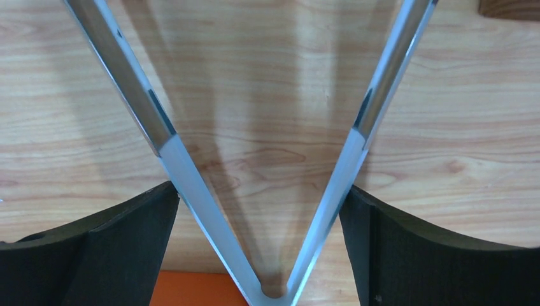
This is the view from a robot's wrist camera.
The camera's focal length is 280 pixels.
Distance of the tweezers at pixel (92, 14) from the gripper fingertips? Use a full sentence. The tweezers at pixel (92, 14) is located 10.5 cm from the end effector's fingertips.
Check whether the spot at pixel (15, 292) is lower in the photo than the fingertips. Yes.
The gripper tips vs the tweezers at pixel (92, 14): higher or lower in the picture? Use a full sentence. The gripper tips are lower in the picture.
